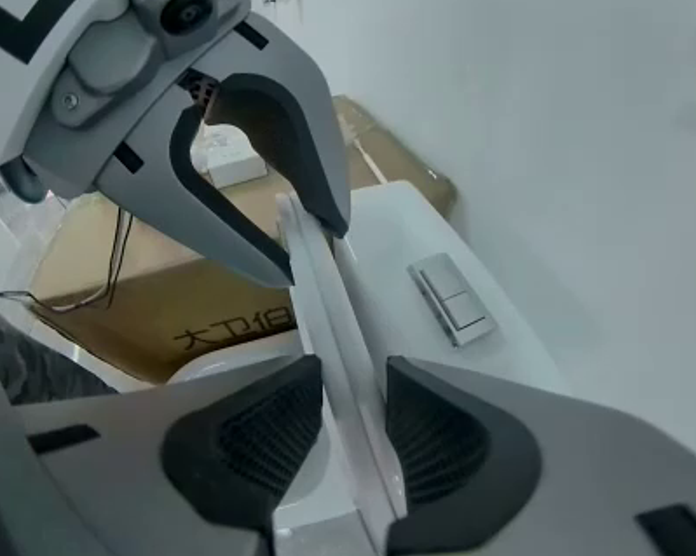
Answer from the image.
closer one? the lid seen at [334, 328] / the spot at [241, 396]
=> It's the spot at [241, 396].
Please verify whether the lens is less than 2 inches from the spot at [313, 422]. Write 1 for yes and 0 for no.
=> 0
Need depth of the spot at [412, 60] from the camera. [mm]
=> Roughly 401 millimetres from the viewpoint.
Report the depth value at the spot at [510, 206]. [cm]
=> 33.6 centimetres or so.
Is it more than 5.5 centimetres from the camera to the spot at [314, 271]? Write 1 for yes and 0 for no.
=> 1
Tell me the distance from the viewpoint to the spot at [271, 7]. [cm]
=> Around 158.0 centimetres.
